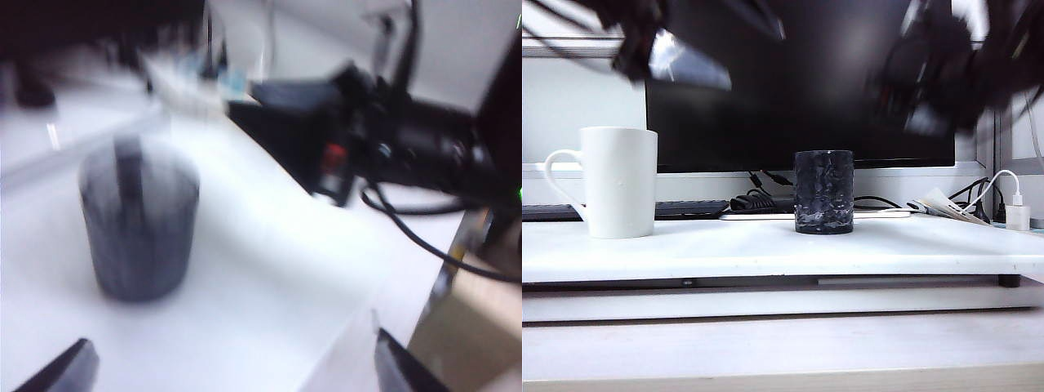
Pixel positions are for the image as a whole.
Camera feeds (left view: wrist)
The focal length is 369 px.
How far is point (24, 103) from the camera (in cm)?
42.0
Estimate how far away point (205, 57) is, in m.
0.644
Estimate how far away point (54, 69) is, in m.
0.494
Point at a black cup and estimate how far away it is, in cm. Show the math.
Pixel: (139, 224)
Edge pixels: (83, 215), (193, 225)
Span in the image = √((193 − 83)² + (225 − 215)²) = 110 px
True span ≈ 7.4 cm
Distance from the camera = focal length × true span ÷ span in the image = 369 × 7.4 ÷ 110 = 24.8 cm
